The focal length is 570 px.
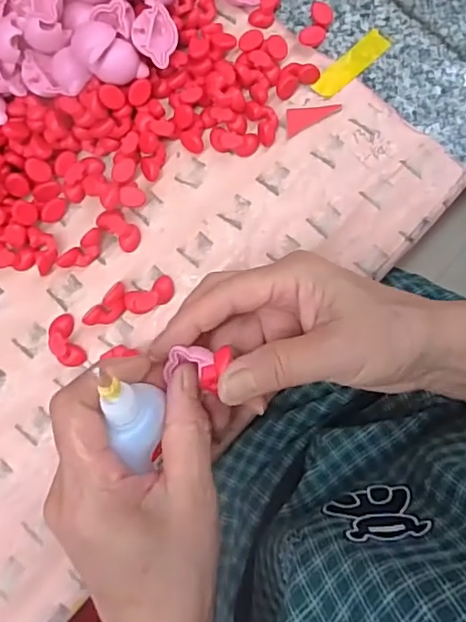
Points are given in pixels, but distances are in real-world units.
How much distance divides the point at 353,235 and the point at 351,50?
0.419ft

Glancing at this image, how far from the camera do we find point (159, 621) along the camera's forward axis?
0.917ft

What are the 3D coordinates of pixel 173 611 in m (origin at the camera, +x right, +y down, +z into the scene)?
(-0.023, 0.122, 0.280)

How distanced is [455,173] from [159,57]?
20.2 cm

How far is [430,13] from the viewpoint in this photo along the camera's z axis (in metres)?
0.352

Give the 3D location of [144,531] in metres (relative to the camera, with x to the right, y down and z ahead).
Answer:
(-0.036, 0.088, 0.272)

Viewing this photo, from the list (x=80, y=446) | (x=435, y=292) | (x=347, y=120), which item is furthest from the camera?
(x=435, y=292)

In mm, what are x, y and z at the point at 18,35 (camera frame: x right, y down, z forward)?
(-130, -170, 326)

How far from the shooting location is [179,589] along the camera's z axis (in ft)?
0.917

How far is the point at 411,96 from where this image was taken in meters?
0.348

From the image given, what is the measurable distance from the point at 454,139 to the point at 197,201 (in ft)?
0.566

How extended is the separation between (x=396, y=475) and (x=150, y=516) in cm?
15.2

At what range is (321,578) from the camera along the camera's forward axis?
282 millimetres

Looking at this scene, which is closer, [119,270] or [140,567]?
[140,567]

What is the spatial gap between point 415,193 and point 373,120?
5.4 cm

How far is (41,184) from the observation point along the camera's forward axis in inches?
14.10

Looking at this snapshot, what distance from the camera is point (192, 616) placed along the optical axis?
28.4 cm

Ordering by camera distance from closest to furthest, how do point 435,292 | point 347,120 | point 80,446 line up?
1. point 80,446
2. point 347,120
3. point 435,292

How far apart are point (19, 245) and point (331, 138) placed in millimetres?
207

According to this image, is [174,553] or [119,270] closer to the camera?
[174,553]

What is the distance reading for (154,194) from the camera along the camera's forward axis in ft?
1.185

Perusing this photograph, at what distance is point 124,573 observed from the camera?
26.9cm

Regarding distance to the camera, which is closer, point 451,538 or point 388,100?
point 451,538
